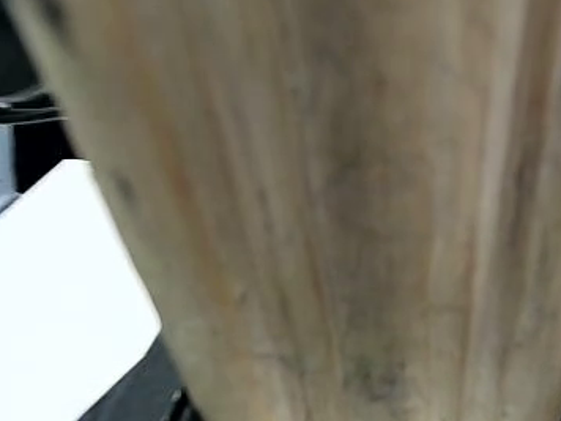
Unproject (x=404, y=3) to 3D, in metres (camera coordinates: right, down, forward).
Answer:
(0.012, -0.020, 0.045)

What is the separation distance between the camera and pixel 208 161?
0.191 feet

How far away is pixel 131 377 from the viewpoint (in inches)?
2.77

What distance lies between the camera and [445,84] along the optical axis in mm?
47

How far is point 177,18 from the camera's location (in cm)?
5.2

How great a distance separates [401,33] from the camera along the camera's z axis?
46 millimetres

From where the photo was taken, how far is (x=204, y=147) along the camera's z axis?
58mm

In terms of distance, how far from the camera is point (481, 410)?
55 mm

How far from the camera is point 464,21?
0.144 ft

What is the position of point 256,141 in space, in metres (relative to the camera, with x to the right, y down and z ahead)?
(-0.003, -0.008, 0.057)

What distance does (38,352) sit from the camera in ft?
1.167

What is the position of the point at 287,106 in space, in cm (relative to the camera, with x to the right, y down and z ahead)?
(0.1, -1.1, 5.4)
